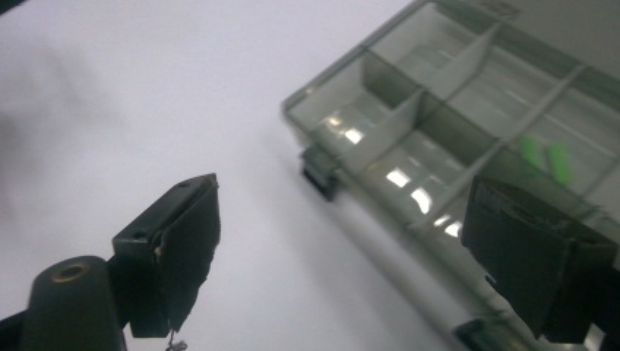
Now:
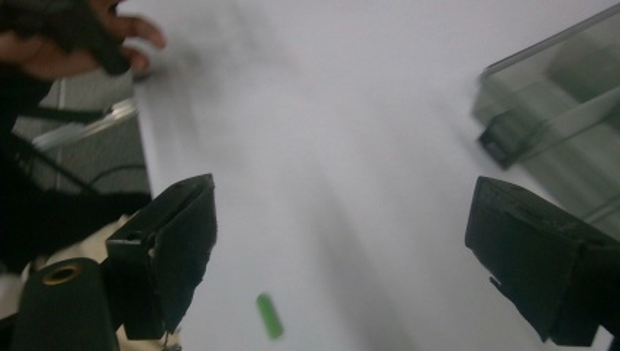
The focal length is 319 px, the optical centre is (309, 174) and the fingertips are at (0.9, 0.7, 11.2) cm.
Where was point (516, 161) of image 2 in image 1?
[339, 191]
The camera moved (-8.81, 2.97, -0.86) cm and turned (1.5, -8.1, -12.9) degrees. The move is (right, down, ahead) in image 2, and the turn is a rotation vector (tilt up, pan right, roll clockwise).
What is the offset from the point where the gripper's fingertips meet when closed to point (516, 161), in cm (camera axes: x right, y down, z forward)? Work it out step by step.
Same point in image 1: (339, 191)
Lens distortion: small
Without the rotation = (339, 191) rotated by (-1.5, 8.1, 12.9) degrees = (379, 211)
Shift in x = 379 − 516 = -137 px
Pixels from centre = 379 − 309 = 70 px
Depth = (focal length × move right − pixels from centre × move ahead) ÷ shift = (319 × (-8.81) − 70 × (-0.86)) ÷ (-137) = (-2810.39 − (-60.2)) ÷ (-137) = -2750.19 ÷ (-137) = 20.1 cm
Right of the camera ≈ 13.2 cm
Down from the camera ≈ -0.8 cm
Offset = (right, down, depth) − fingertips = (13.2, -0.8, 20.1) − (0.9, 0.7, 11.2) = (12.3, -1.5, 8.9) cm
Between the fingers? no
